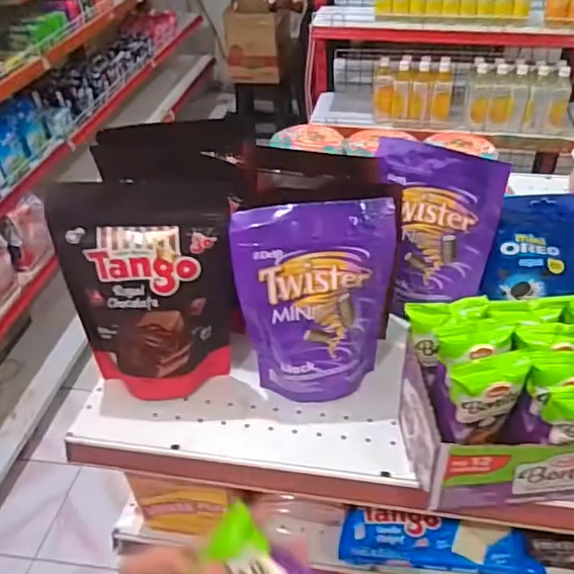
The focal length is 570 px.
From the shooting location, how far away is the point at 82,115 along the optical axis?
2071 mm

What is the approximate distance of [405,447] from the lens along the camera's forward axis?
1.785 ft

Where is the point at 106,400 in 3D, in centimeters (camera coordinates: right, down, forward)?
(-19.2, 12.2, 61.5)

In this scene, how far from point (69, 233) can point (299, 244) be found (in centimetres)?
21.4

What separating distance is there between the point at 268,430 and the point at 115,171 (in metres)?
0.32

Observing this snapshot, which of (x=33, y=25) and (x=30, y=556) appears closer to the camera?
(x=30, y=556)

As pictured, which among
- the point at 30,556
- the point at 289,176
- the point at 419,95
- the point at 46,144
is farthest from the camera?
the point at 46,144

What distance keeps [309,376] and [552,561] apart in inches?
14.24

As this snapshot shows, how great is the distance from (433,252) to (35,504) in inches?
58.41

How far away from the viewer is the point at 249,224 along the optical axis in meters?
0.53

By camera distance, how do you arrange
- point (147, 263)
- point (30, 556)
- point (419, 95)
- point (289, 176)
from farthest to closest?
point (419, 95) > point (30, 556) > point (289, 176) > point (147, 263)

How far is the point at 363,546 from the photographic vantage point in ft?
2.07

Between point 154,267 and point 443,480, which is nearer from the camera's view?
point 443,480

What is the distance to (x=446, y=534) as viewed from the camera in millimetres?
635

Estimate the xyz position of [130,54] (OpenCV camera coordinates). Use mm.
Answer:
(-661, -986, 2443)

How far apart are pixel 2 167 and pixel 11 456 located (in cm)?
84.7

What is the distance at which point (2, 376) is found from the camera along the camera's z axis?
188.2 centimetres

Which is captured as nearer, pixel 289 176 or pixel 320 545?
pixel 289 176

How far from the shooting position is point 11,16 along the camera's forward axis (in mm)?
1990

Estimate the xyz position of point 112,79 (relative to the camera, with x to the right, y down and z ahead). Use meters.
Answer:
(-0.677, -0.809, 2.254)

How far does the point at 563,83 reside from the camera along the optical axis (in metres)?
1.63

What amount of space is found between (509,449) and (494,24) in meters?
1.53

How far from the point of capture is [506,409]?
1.479 ft
